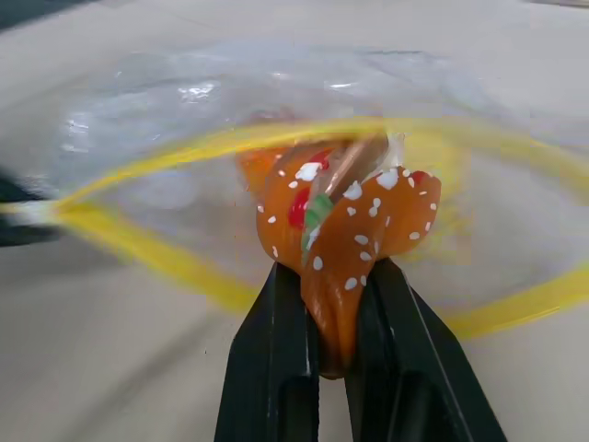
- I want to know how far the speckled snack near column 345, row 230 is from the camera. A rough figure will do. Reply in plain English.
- Around 7 cm.
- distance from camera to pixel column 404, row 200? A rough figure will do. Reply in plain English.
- That's 7 cm.
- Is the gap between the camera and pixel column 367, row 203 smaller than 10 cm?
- yes
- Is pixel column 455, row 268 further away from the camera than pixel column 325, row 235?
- yes
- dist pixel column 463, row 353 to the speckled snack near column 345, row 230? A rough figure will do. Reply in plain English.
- I'd say 3 cm.
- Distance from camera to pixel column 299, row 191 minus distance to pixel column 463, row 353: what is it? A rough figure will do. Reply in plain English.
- 2 cm behind.
